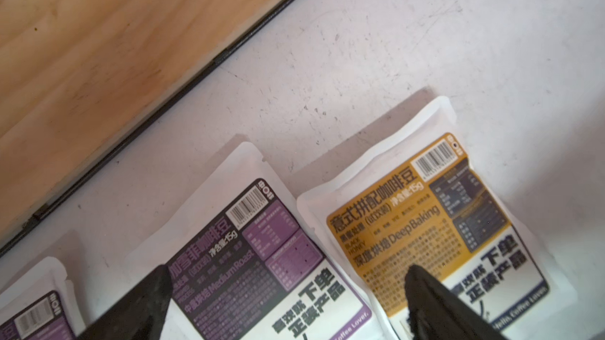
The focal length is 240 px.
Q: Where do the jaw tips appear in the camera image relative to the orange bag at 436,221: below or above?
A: below
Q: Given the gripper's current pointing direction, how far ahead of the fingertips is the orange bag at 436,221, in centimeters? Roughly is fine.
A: 3 cm
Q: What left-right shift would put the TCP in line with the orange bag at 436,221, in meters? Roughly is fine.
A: 0.08 m right
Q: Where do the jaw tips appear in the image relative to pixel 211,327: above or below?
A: above
